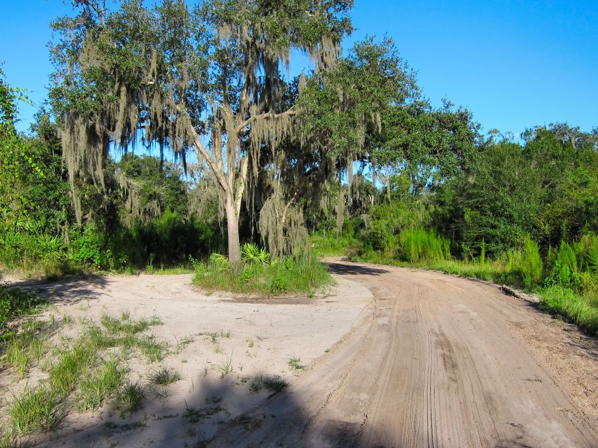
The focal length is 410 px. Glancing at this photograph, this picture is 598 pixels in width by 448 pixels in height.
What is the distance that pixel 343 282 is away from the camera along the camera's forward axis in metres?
13.4

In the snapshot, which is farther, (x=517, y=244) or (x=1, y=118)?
(x=517, y=244)

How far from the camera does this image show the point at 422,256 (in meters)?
20.3

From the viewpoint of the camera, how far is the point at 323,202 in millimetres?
14700

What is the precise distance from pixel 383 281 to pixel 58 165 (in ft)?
38.5

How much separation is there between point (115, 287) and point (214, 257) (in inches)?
118

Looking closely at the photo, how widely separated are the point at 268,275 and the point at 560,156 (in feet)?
80.6

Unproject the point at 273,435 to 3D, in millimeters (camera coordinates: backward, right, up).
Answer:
(-3509, -219, -1823)

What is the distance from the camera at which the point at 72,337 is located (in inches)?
239

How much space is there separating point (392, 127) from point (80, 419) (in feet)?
36.9

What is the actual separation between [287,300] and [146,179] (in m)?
21.2

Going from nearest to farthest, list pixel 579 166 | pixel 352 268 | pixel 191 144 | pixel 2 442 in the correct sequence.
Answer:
pixel 2 442
pixel 191 144
pixel 352 268
pixel 579 166

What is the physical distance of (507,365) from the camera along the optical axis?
204 inches

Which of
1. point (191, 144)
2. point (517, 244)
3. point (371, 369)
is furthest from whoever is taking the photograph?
point (517, 244)

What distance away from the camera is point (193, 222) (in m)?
20.4

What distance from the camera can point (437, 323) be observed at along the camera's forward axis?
24.7ft

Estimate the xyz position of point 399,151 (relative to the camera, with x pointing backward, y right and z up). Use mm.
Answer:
(-12473, 3083, 2211)

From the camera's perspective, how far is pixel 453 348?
593 centimetres

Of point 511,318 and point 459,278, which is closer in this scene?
point 511,318

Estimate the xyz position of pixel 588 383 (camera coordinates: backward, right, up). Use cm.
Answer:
(-460, 330, -182)

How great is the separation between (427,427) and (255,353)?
269cm

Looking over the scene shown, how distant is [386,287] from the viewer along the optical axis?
12454 mm

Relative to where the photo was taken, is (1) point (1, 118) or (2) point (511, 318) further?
(2) point (511, 318)
